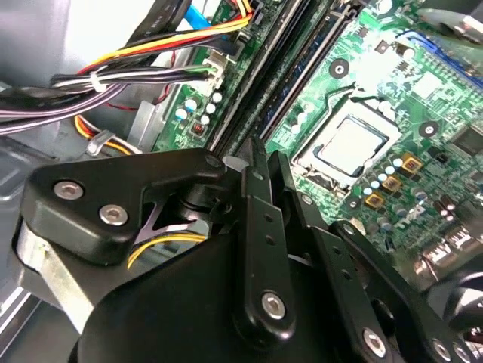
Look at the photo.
| width of the processor socket near (355, 135) in scene | 6.1 centimeters. |
| the processor socket near (355, 135) distance from viewpoint | 20.0 centimeters. |
